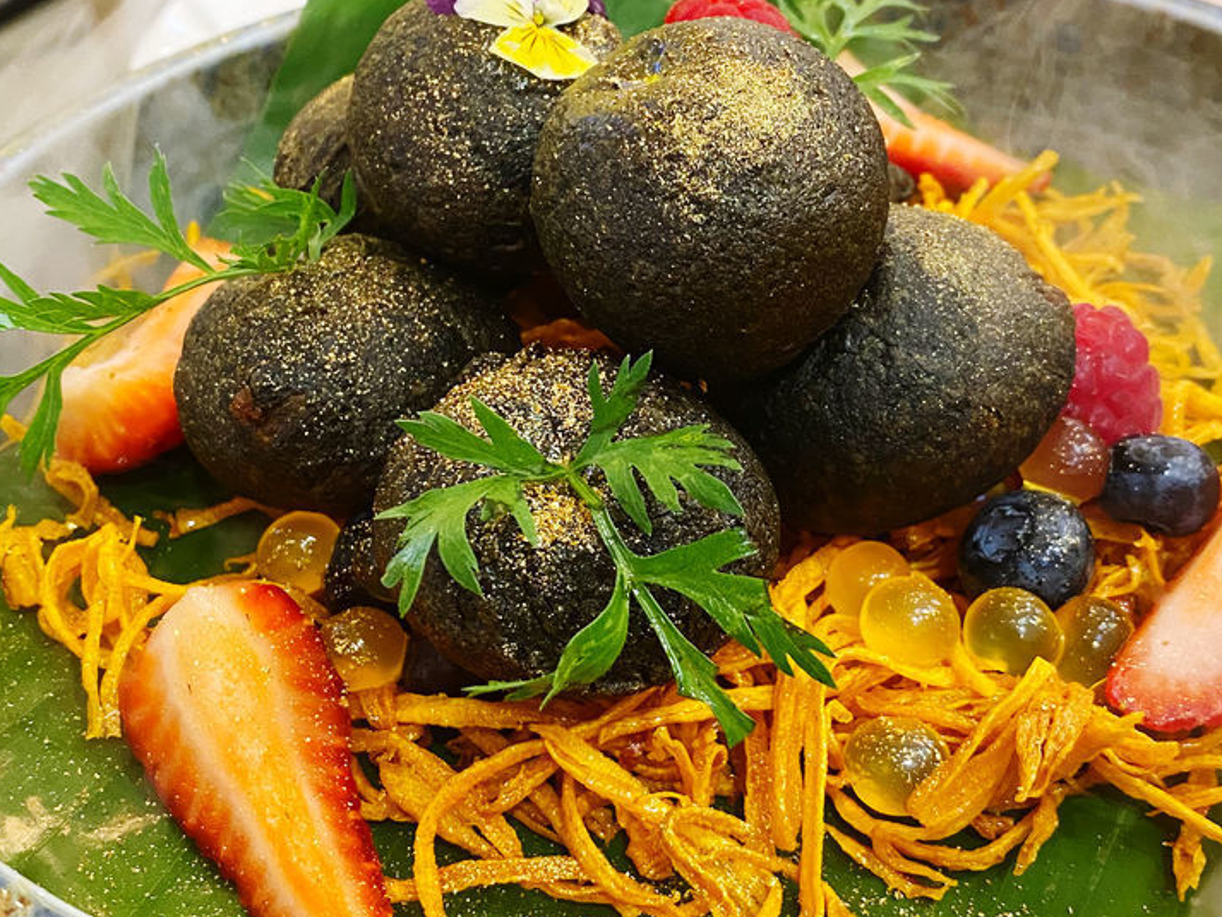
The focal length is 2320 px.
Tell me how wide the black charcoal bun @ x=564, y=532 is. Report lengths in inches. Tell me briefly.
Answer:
Somewhere near 1.8 inches.
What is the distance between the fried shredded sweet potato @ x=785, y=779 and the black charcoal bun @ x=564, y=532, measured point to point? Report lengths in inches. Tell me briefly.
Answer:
Looks like 1.7 inches.
